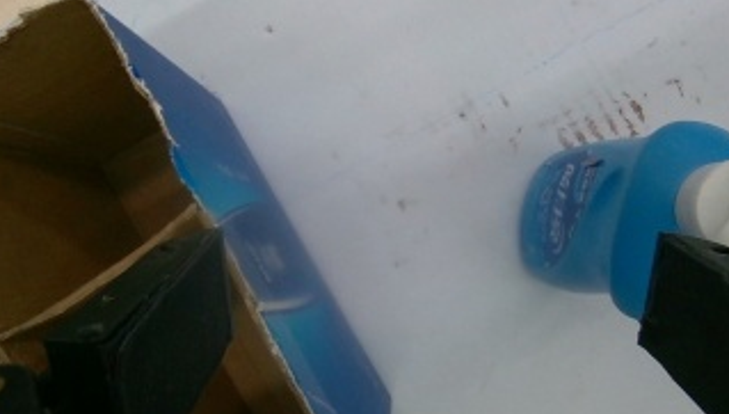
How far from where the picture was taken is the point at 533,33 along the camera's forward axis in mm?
345

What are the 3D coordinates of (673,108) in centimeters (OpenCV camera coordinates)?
(21.8, -6.9, 34.0)

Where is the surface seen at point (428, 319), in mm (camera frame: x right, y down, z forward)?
(46, 80, 348)

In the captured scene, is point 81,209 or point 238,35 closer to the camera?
point 81,209

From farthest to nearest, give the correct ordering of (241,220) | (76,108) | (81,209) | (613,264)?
(81,209)
(76,108)
(241,220)
(613,264)

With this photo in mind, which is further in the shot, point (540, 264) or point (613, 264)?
point (540, 264)

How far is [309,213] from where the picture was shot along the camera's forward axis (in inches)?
13.85

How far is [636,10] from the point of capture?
0.342 m

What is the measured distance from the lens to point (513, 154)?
13.59 inches

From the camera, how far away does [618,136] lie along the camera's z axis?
0.342m

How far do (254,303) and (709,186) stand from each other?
0.164 m

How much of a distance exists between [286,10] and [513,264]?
0.240 m

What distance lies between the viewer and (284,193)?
1.157 ft

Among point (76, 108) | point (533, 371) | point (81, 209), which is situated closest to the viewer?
point (76, 108)

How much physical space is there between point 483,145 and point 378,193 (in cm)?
8.1

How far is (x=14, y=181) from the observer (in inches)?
10.05

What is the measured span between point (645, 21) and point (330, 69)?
22.5 cm

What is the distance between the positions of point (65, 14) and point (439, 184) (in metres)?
0.233

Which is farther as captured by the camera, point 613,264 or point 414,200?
point 414,200

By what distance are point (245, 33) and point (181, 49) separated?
1.84 inches

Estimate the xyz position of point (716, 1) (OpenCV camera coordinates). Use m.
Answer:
(0.248, -0.145, 0.339)

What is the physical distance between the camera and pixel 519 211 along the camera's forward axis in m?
0.345

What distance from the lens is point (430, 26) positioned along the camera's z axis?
34.9cm
